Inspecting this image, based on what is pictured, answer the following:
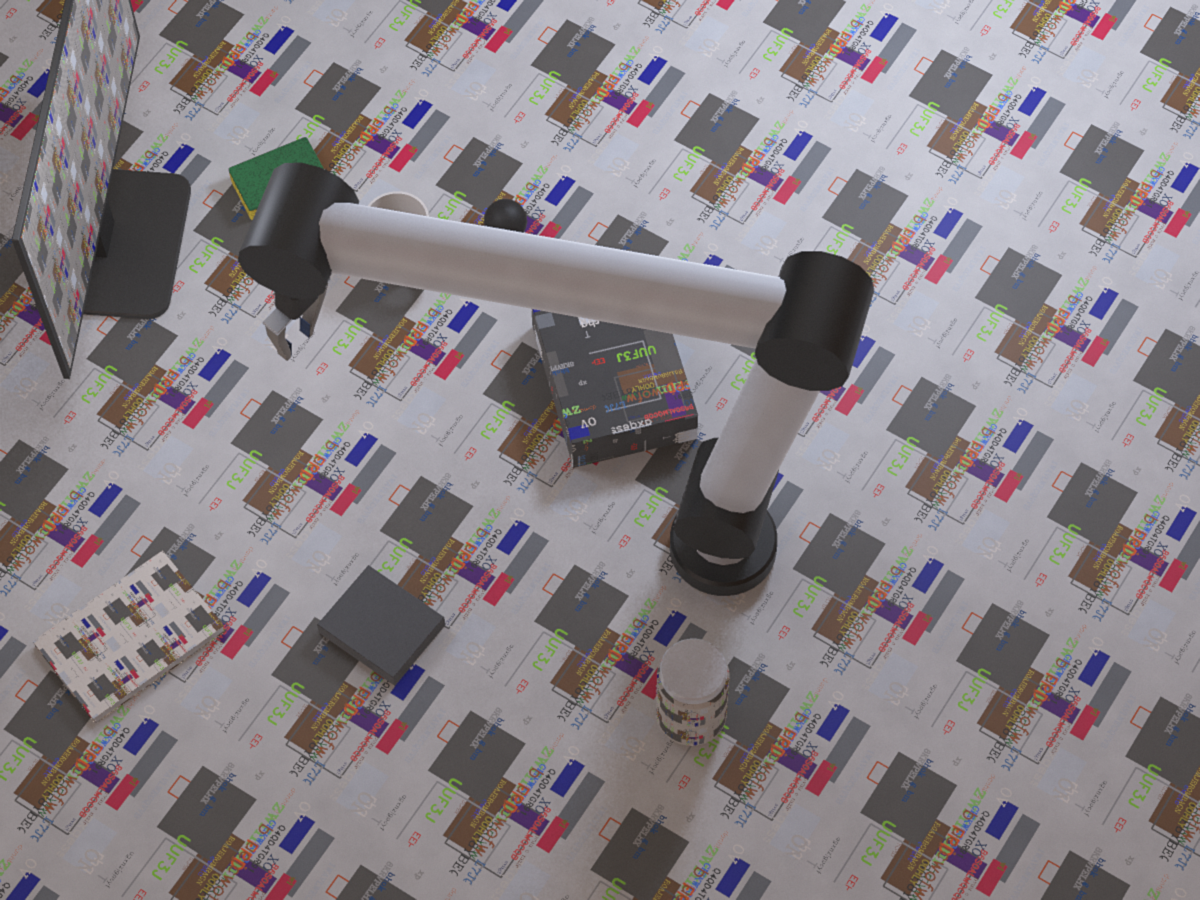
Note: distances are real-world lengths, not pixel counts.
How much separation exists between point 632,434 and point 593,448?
0.168 feet

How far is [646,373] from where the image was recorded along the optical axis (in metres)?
3.42

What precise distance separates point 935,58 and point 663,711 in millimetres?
1046

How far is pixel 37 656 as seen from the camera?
3.32 meters

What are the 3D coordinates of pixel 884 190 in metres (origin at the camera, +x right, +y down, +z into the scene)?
(0.373, -0.340, 3.620)

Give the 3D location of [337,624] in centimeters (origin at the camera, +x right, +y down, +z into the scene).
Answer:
(-31.5, 20.9, 331.0)

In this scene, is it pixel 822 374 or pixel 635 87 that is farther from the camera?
pixel 635 87

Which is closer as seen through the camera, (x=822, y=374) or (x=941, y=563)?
(x=822, y=374)

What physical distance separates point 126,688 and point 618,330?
0.75 meters

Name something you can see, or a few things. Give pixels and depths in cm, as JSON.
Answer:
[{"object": "ball", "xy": [506, 216], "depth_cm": 354.3}, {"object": "monitor", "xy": [88, 204], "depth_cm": 341.2}]

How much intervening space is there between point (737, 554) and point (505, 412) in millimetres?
394

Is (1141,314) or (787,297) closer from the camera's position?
(787,297)

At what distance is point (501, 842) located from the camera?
3.21 metres

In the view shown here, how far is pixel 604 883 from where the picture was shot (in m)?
3.18

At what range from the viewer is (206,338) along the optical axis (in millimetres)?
3527

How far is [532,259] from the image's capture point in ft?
9.41

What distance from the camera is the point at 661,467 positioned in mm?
3433

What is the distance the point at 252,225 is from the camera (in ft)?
9.61
